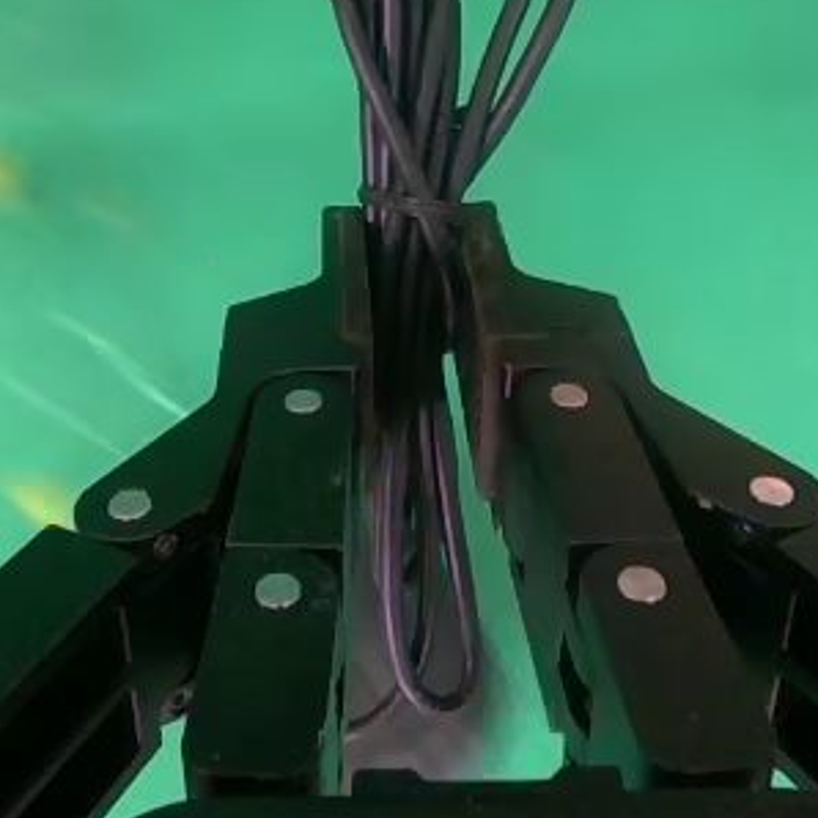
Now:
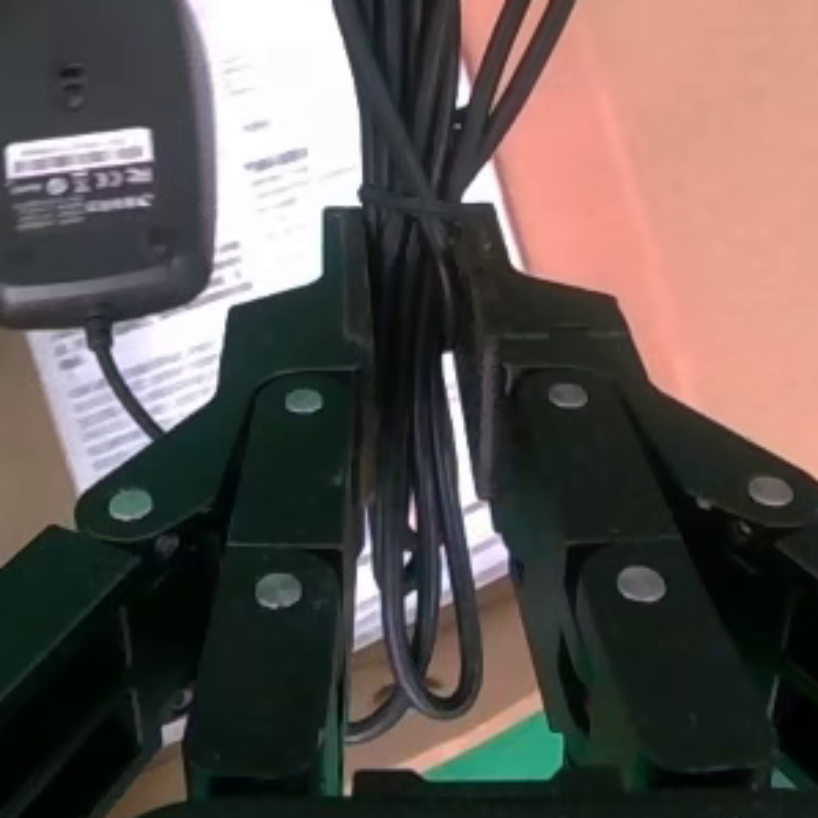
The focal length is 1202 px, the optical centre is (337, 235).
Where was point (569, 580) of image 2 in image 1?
on the gripper
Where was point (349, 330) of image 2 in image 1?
on the gripper
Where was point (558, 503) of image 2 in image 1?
on the gripper
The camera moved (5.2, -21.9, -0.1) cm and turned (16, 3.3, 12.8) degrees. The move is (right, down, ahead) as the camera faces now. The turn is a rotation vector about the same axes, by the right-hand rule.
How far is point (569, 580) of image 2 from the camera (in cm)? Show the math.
Match in image 1: it moves with the camera, so can't triangulate
Depth: about 9.2 cm
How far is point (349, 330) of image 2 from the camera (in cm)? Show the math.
Match in image 1: it moves with the camera, so can't triangulate
Depth: about 12.5 cm
